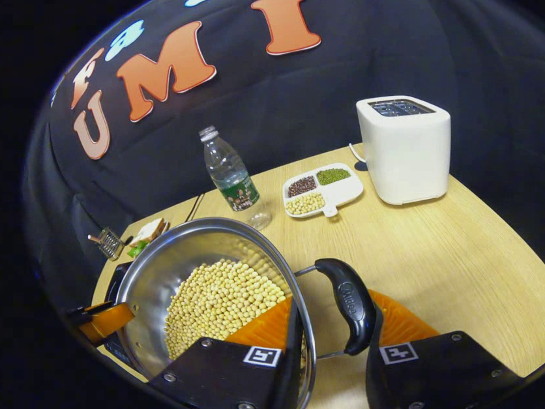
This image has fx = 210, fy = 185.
For the point at (315, 304) versus the point at (289, 128), the deeper object is the point at (289, 128).
For the point at (313, 51) versus the point at (407, 175), the deeper object is the point at (313, 51).
For the point at (456, 192) versus the point at (436, 109), the deeper object is the point at (456, 192).
The camera is separated from the point at (294, 167) by 56.6 centimeters.
